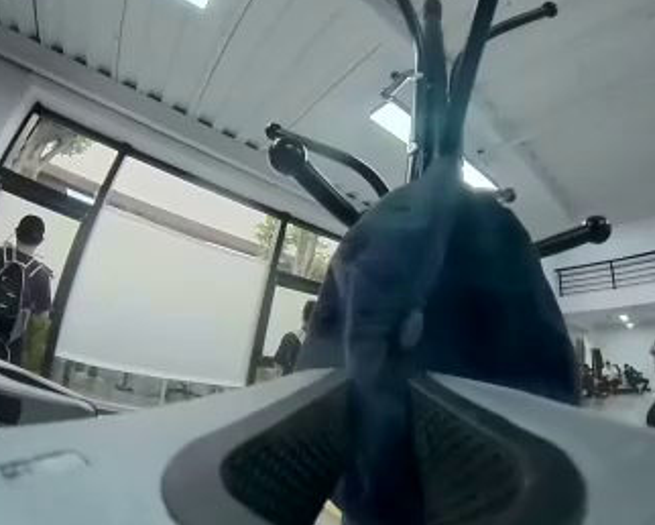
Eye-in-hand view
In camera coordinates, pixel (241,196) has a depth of 3.05 metres.
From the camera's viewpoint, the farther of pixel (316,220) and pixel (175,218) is pixel (316,220).
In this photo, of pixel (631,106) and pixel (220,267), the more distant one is pixel (220,267).
